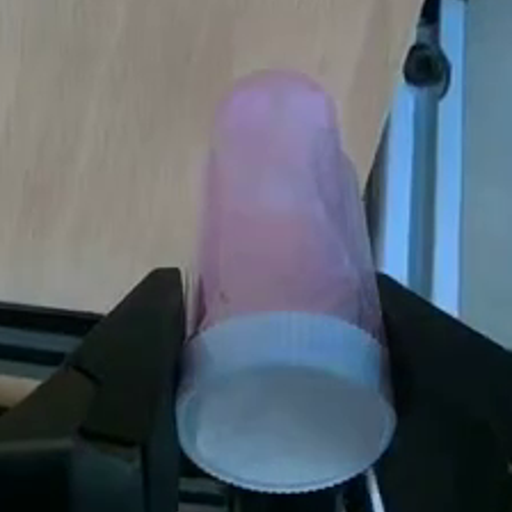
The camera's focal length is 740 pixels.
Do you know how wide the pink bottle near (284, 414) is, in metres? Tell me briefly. To grasp the pink bottle near (284, 414), the gripper must open about 0.023 m.
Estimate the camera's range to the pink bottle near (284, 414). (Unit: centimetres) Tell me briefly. From where the picture was taken, the pink bottle near (284, 414) is about 8.1 cm away.
